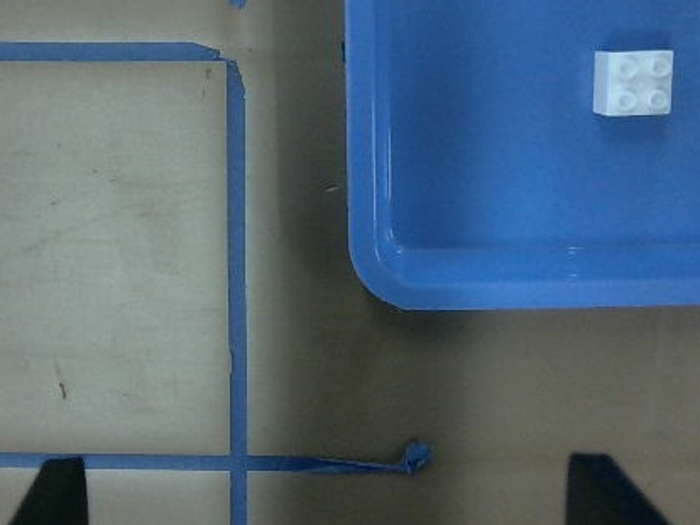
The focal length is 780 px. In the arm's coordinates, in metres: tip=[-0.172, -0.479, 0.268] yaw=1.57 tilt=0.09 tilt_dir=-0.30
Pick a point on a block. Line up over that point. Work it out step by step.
Block: pixel (631, 82)
Where the gripper would land: (306, 190)
Error right in the picture ~ 0.163 m
Error up in the picture ~ 0.060 m
Picture right, in the arm's axes = (cos(yaw), sin(yaw)) = (cos(1.57), sin(1.57)) = (0.001, 1.000)
Picture up, in the arm's axes = (-sin(yaw), cos(yaw)) = (-1.000, 0.001)
Move = error right * picture right + error up * picture up = 0.163 * (0.001, 1.000) + 0.060 * (-1.000, 0.001) = (-0.060, 0.163) m
New position = tip + move = (-0.172, -0.479) + (-0.060, 0.163) = (-0.232, -0.316) m
Distance to move = sqrt((-0.060)**2 + 0.163**2) = 0.174 m
Lined up before moving (within 0.02 m)? 0.174 >= 0.02, so no
